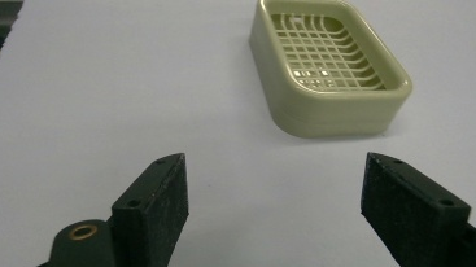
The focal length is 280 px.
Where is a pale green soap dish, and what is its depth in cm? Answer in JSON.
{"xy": [336, 83], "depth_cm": 19.9}
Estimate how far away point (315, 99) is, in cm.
15.9
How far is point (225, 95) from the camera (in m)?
0.196
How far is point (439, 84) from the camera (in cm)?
24.0
